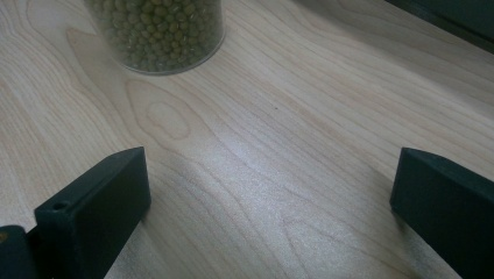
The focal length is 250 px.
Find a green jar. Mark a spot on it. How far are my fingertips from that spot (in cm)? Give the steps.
Where the fingertips would meet: at (266, 154), depth ≈ 11.2 cm
Green jar: at (163, 34), depth ≈ 10.2 cm
Ahead = object depth - fingertip depth = 10.2 - 11.2 = -1.0 cm
Right of the fingertips ≈ -4.2 cm
Down from the fingertips ≈ -4.9 cm
Straight-line distance = sqrt(ahead^2 + right^2 + down^2) = sqrt((-1.0)^2 + (-4.2)^2 + (-4.9)^2) = 6.5 cm
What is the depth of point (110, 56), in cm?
12.7
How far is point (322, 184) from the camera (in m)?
0.093
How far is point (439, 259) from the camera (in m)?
0.078
